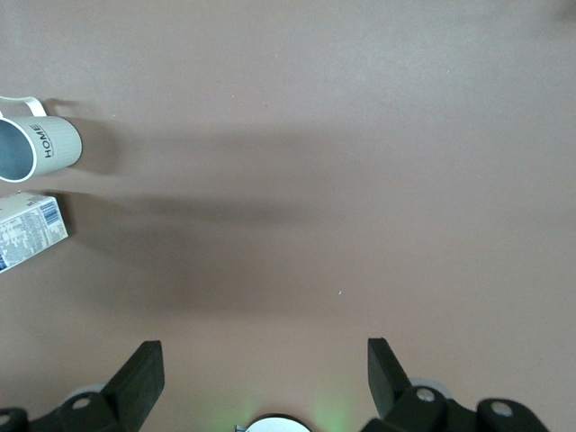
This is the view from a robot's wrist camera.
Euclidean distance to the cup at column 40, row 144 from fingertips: 17.7 in
